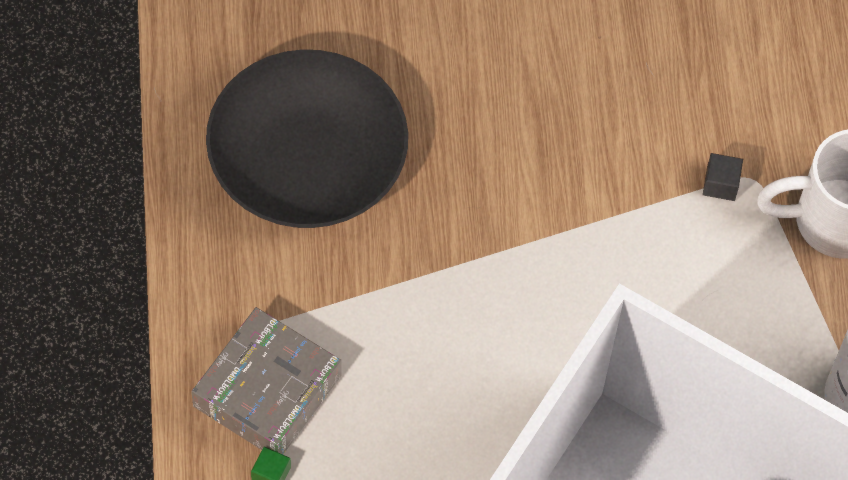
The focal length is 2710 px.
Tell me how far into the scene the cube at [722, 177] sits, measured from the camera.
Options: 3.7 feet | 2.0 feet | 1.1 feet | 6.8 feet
6.8 feet
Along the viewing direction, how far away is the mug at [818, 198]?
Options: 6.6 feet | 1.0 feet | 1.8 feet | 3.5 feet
6.6 feet
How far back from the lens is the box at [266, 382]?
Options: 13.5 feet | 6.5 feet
6.5 feet
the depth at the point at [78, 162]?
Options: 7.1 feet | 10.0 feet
10.0 feet
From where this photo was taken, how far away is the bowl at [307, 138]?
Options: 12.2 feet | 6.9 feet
6.9 feet
